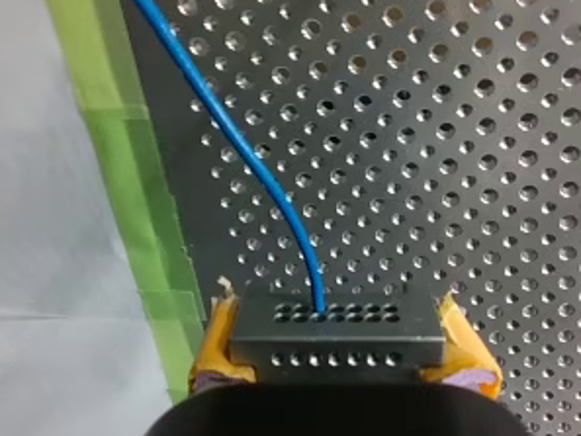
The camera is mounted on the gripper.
farther from camera: the hard dark connector at (337, 341) or the spot at (548, 331)?
Answer: spot at (548, 331)
The spot at (96, 38) vs the spot at (402, 392), which is nearer the lens?
Answer: spot at (402, 392)
How far from the camera would you say the spot at (139, 18) is (mm)? Just the number.
Answer: 310
